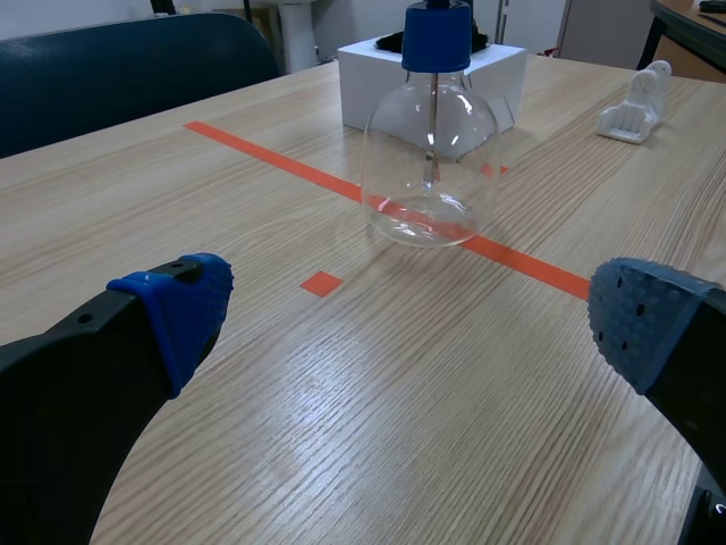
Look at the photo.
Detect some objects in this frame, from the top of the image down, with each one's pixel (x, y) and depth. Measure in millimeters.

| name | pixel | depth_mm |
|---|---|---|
| black cloth | [393, 42] | 447 |
| white plastic figurine | [663, 69] | 451 |
| white box | [368, 73] | 443 |
| dark chair | [58, 86] | 533 |
| white plastic figurine | [633, 120] | 445 |
| clear glass bottle | [431, 162] | 265 |
| orange tape | [559, 278] | 283 |
| orange tape | [321, 284] | 283 |

